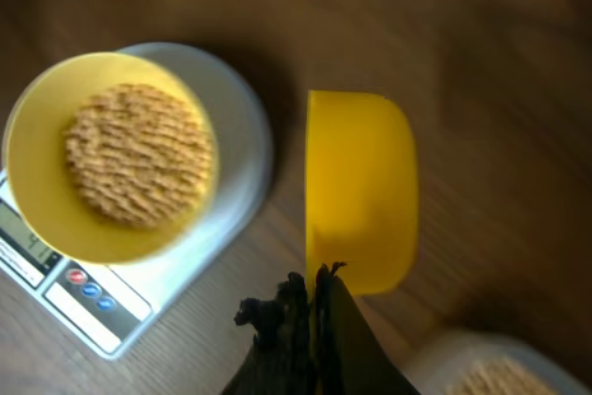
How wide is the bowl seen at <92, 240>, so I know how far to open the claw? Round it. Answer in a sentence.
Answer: A grasp on the bowl seen at <92, 240> requires a jaw opening of about 0.12m.
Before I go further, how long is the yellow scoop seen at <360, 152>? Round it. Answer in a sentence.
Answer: The object referred to as the yellow scoop seen at <360, 152> is roughly 0.06m long.
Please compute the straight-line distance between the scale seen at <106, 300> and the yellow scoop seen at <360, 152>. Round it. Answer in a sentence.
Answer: A straight line from the scale seen at <106, 300> to the yellow scoop seen at <360, 152> would be 0.26m long.
